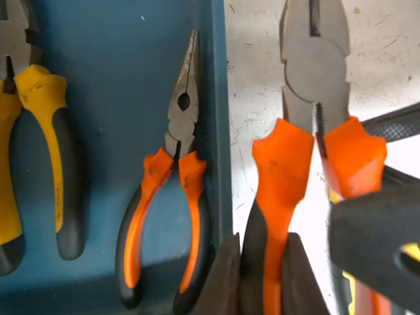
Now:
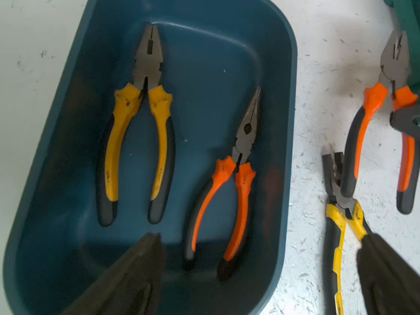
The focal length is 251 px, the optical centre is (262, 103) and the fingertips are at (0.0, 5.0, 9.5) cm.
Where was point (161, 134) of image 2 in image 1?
[49, 138]
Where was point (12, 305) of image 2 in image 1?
out of view
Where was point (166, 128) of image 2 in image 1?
[55, 127]
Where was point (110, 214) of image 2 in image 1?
[5, 260]
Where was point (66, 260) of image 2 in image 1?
out of view
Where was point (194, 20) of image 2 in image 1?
out of view
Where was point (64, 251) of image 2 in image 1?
out of view
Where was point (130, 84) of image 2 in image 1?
out of view
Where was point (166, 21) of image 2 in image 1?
out of view
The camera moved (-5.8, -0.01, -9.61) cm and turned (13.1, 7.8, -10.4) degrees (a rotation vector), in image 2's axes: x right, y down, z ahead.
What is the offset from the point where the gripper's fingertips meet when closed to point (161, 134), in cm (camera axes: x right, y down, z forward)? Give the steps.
In image 1: (49, 138)
Lens distortion: small
Without the rotation = (49, 138) rotated by (-13.1, -7.8, 10.4) degrees = (-40, 158)
Parallax in x = -40 − 161 = -201 px
Pixels from centre = -40 − 262 = -302 px
Depth = (focal length × move right − pixels from centre × move ahead) ÷ parallax = (251 × (-5.8) − (-302) × (-9.61)) ÷ (-201) = (-1455.8 − 2902.22) ÷ (-201) = -4358.02 ÷ (-201) = 21.7 cm
Right of the camera ≈ -8.7 cm
Down from the camera ≈ 2.5 cm
Offset = (right, down, depth) − fingertips = (-8.7, 2.5, 21.7) − (0.0, 5.0, 9.5) = (-8.7, -2.5, 12.2) cm
Between the fingers? no
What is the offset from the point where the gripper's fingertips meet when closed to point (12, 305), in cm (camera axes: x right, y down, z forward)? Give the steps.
In image 1: out of view, so can't triangulate
Estimated depth ≈ 13.0 cm
Right of the camera ≈ -13.0 cm
Down from the camera ≈ 9.8 cm
Offset = (right, down, depth) − fingertips = (-13.0, 9.8, 13.0) − (0.0, 5.0, 9.5) = (-13.0, 4.8, 3.5) cm
Between the fingers? no
